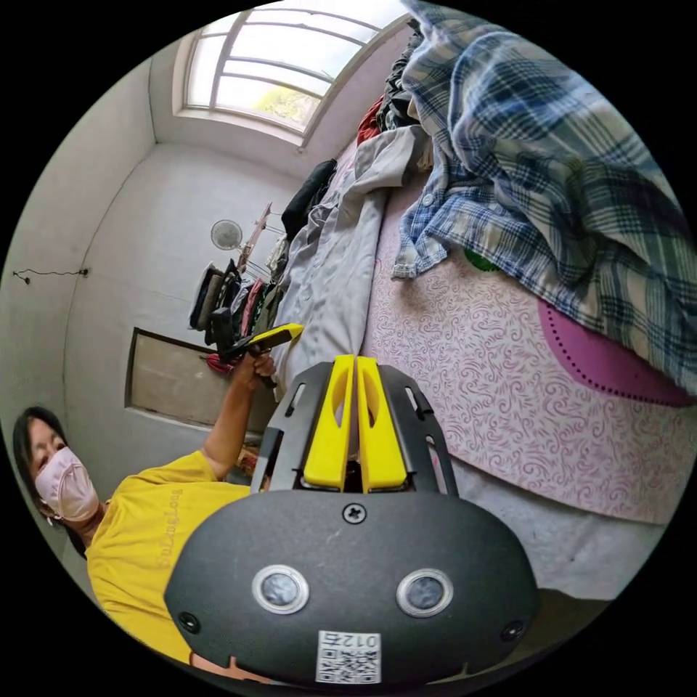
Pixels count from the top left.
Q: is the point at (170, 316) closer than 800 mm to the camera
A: No.
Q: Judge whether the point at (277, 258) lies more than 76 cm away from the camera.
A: Yes.
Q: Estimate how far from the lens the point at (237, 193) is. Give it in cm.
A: 166.0 cm.
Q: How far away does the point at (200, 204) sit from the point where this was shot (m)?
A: 1.495 m.
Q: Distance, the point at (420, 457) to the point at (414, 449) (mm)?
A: 4 mm.
